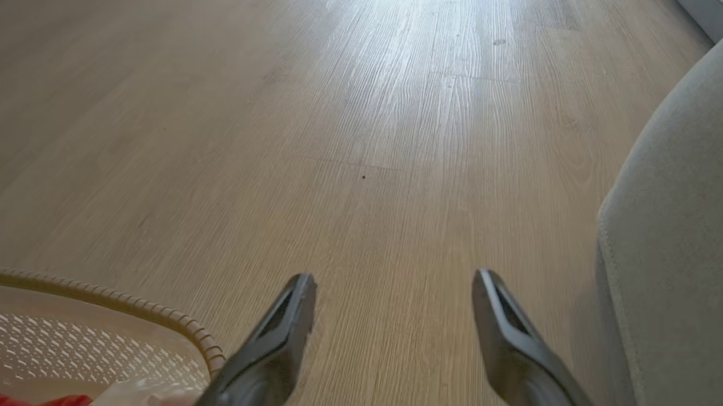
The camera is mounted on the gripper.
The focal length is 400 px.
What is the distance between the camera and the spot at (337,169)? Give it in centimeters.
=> 59.2 cm
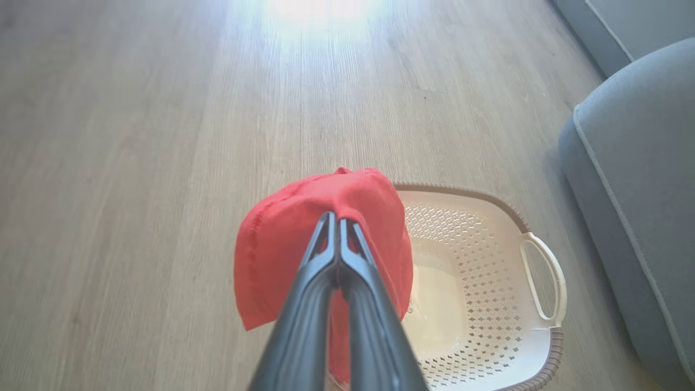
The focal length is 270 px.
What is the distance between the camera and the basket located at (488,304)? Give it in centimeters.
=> 39.0 cm
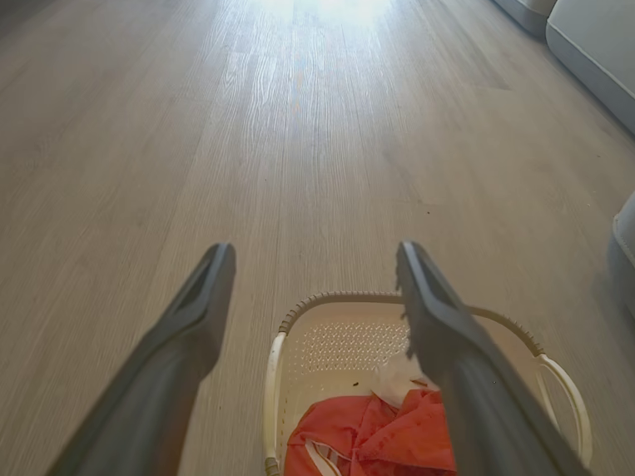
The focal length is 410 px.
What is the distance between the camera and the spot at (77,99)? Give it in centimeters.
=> 94.4 cm
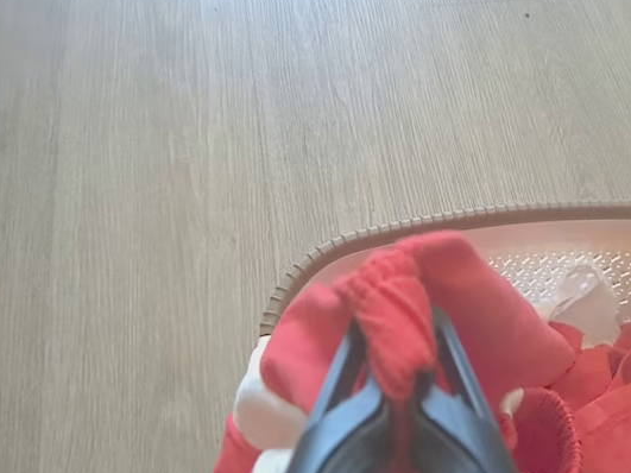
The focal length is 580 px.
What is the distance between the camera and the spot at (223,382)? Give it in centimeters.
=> 47.7 cm
